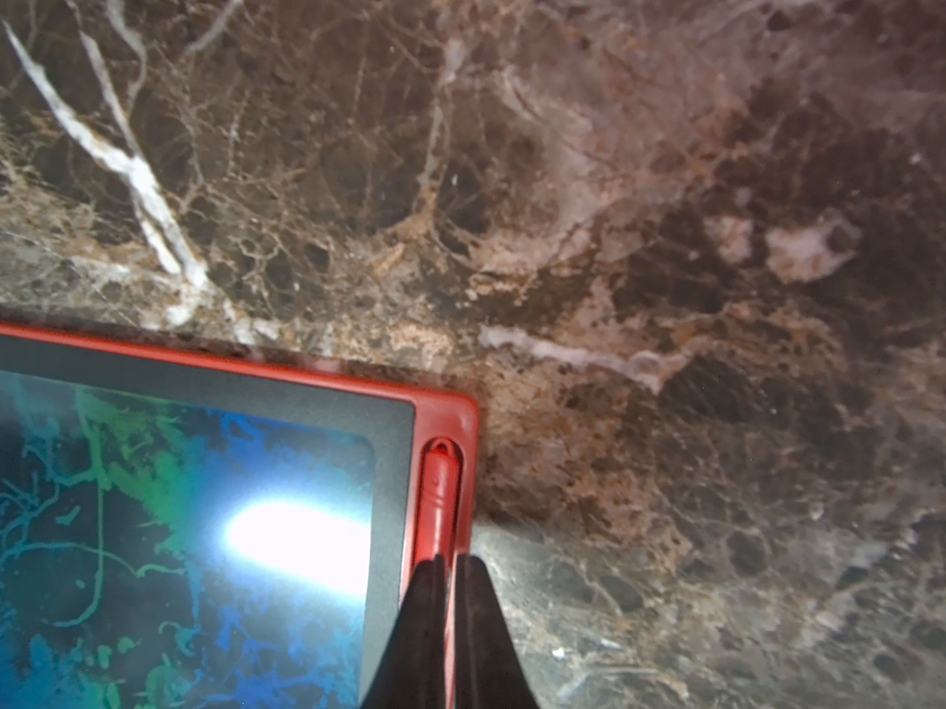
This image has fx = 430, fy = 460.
**Question:** How far does the hand need to go straight ahead to be even with the red stylus at (437, 495) (centimetres)?
**Answer:** 1.4 cm.

**Question:** how far should the hand go to the side and up or down to be in front of the red stylus at (437, 495)
Report lengths in centimetres.
**Answer:** Left 0.2 cm; up 0.9 cm.

